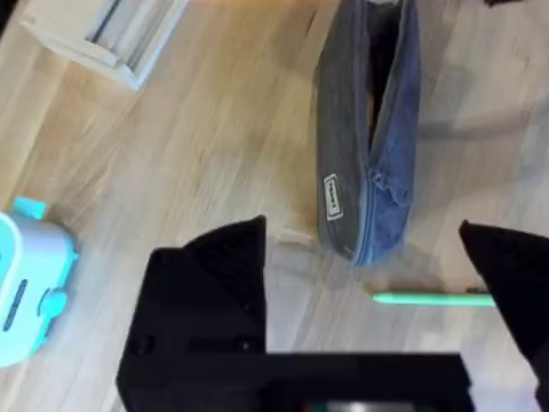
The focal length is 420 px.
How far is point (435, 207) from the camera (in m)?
0.387
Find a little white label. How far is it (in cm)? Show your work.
Location: (334, 212)
Edge pixels: (329, 176), (335, 219)
Apparent span = sqrt((335 - 329)**2 + (219 - 176)**2) = 43 px
Physical span ~ 3.6 cm
Distance = focal length * physical span / apparent span = 420 * 3.6 / 43 = 35.2 cm
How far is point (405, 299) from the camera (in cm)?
36.9
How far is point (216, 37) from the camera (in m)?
0.436
